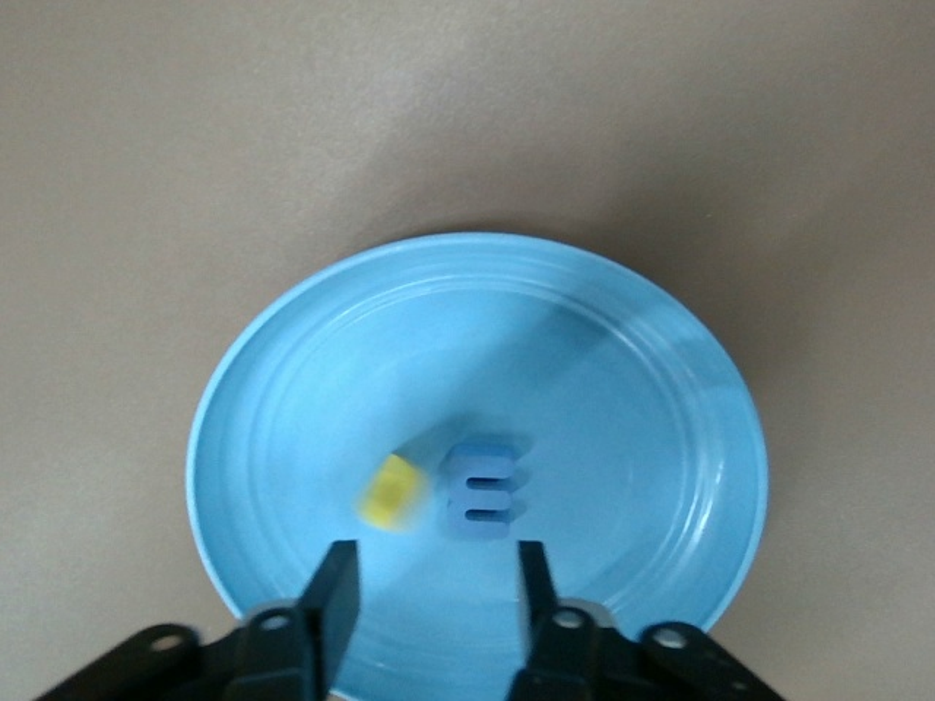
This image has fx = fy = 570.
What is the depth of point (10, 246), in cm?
19.0
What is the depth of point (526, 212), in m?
0.183
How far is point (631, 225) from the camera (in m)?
0.184
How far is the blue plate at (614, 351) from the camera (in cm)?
19.0
